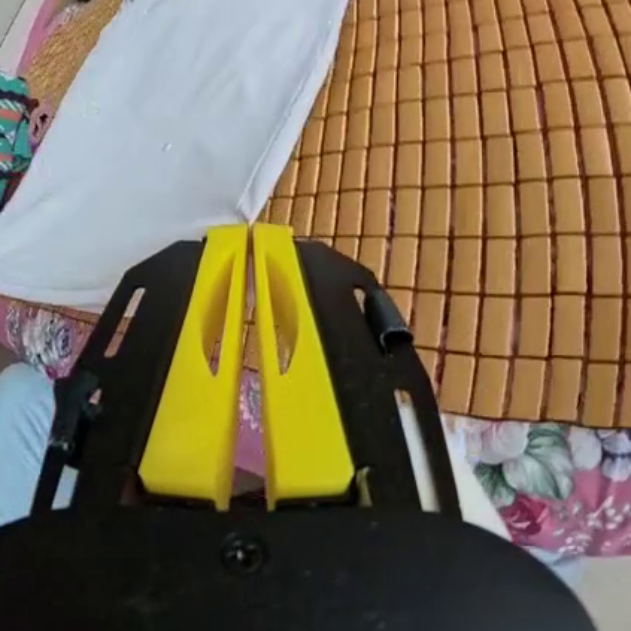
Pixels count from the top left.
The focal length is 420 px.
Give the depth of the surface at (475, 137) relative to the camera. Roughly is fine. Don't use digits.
thirty-one centimetres

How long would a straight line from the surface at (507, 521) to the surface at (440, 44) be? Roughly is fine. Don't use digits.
thirty-nine centimetres

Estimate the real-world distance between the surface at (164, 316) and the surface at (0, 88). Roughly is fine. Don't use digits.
ninety-seven centimetres

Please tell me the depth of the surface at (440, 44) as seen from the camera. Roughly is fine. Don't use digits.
thirty-two centimetres

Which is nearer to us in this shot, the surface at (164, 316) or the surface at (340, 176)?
the surface at (164, 316)

